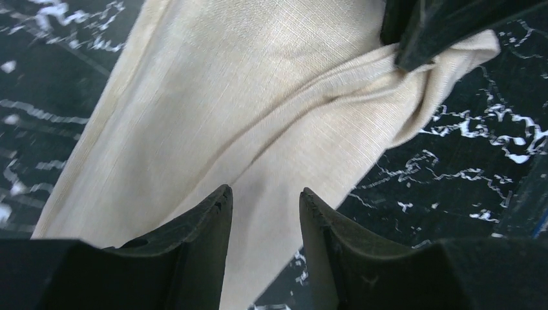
1. Quick one: fingertip distance to the cloth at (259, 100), in centimeters? Use a full sentence.
Measured at the fingertips, my distance to the cloth is 5.5 cm.
